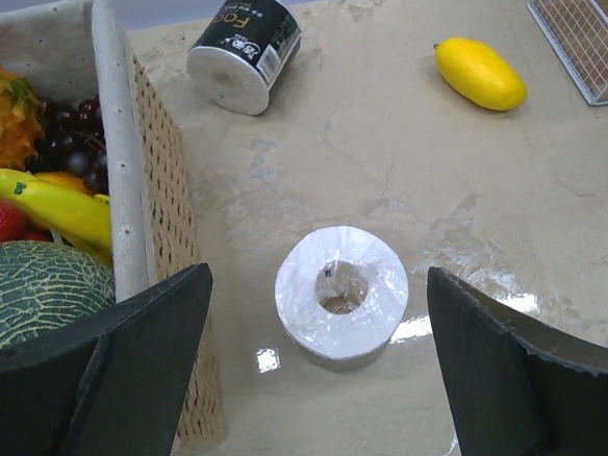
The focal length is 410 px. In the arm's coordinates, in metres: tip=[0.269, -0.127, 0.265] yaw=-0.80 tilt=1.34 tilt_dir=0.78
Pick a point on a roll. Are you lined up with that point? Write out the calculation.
Roll: pixel (340, 281)
Spot straight below the gripper: (332, 349)
Error right in the image: about 0.006 m
Error up in the image: about 0.048 m
Image right, in the arm's axes = (cos(yaw), sin(yaw)) = (cos(-0.80), sin(-0.80)) = (0.697, -0.717)
Image up, in the arm's axes = (-sin(yaw), cos(yaw)) = (0.717, 0.697)
Move = error right * image right + error up * image up = 0.006 * (0.697, -0.717) + 0.048 * (0.717, 0.697) = (0.039, 0.029) m
Target = tip + move = (0.269, -0.127) + (0.039, 0.029) = (0.308, -0.098) m
Distance to move = sqrt(0.039^2 + 0.029^2) = 0.049 m
Lined up (within 0.02 m)? 0.049 >= 0.02, so no
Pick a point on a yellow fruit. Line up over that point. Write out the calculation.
Yellow fruit: pixel (471, 66)
Spot straight below the gripper: (332, 349)
Error right in the image: about 0.159 m
Error up in the image: about 0.320 m
Image right, in the arm's axes = (cos(yaw), sin(yaw)) = (cos(-0.80), sin(-0.80)) = (0.697, -0.717)
Image up, in the arm's axes = (-sin(yaw), cos(yaw)) = (0.717, 0.697)
Move = error right * image right + error up * image up = 0.159 * (0.697, -0.717) + 0.320 * (0.717, 0.697) = (0.340, 0.109) m
Target = tip + move = (0.269, -0.127) + (0.340, 0.109) = (0.609, -0.018) m
Distance to move = sqrt(0.340^2 + 0.109^2) = 0.357 m
Lined up before the move (within 0.02 m)? 0.357 >= 0.02, so no
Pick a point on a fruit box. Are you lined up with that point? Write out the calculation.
Fruit box: pixel (68, 45)
Spot straight below the gripper: (332, 349)
Error right in the image: about -0.231 m
Error up in the image: about 0.248 m
Image right, in the arm's axes = (cos(yaw), sin(yaw)) = (cos(-0.80), sin(-0.80)) = (0.697, -0.717)
Image up, in the arm's axes = (-sin(yaw), cos(yaw)) = (0.717, 0.697)
Move = error right * image right + error up * image up = -0.231 * (0.697, -0.717) + 0.248 * (0.717, 0.697) = (0.017, 0.338) m
Target = tip + move = (0.269, -0.127) + (0.017, 0.338) = (0.286, 0.211) m
Distance to move = sqrt(0.017^2 + 0.338^2) = 0.338 m
Lined up (within 0.02 m)? 0.338 >= 0.02, so no
